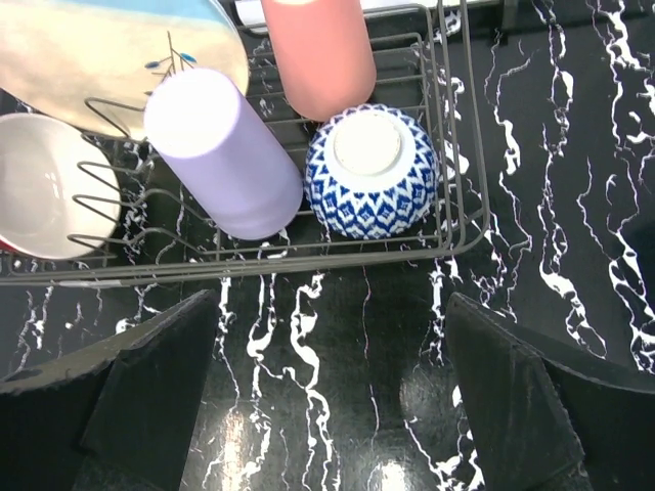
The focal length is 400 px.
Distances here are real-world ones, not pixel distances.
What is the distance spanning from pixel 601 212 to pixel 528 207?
0.197 feet

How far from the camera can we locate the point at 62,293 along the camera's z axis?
38.8cm

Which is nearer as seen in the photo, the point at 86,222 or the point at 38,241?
the point at 38,241

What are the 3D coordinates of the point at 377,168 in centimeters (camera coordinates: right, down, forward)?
(3.3, -6.0, 29.3)

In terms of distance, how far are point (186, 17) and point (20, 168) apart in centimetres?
18.2

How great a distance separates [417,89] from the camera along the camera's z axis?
0.386 meters

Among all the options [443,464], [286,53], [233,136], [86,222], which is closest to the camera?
[233,136]

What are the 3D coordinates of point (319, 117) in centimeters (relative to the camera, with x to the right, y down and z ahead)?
(-1.0, -11.8, 35.6)

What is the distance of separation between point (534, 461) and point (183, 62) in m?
0.338

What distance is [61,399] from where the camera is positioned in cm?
6.6

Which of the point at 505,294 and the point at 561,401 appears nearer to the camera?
the point at 561,401

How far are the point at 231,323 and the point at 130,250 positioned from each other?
128mm

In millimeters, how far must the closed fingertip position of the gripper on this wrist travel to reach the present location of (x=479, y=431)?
65

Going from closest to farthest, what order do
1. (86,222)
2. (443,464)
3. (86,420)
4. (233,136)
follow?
(86,420) → (233,136) → (443,464) → (86,222)

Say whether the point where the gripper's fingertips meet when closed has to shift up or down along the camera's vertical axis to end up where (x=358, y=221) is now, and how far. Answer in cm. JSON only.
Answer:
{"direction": "up", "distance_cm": 4.1}

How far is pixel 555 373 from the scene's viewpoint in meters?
0.076

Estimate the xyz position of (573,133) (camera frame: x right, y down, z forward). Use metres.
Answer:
(0.218, -0.105, 0.358)

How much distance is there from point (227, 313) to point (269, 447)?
120 mm

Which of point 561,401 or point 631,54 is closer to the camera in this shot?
point 561,401

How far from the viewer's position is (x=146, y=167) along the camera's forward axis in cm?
40.5

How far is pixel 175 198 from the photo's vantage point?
0.391 meters

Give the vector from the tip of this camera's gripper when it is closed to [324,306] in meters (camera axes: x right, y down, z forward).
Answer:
(-0.004, 0.030, 0.205)

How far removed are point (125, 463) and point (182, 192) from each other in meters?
0.342

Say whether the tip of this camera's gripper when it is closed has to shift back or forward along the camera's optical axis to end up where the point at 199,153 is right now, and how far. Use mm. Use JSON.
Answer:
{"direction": "forward", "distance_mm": 79}

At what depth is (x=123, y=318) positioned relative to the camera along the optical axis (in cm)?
37.6

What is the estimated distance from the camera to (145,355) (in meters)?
0.094

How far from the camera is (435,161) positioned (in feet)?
1.040
